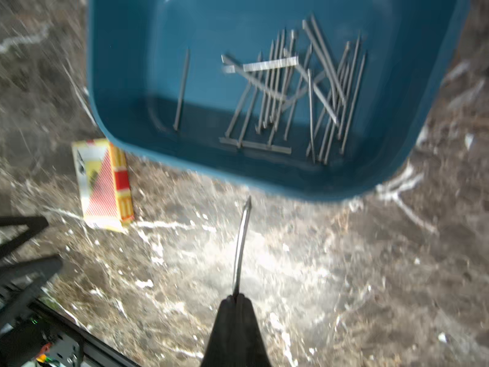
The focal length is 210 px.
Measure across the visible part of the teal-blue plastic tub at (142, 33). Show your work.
True span ≈ 24.7 cm
Edge pixels: (90, 100), (433, 100)
Span in pixels = 433 − 90 = 343 px
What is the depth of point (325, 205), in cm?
19.4
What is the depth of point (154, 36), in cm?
21.7
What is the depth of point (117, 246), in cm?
29.1
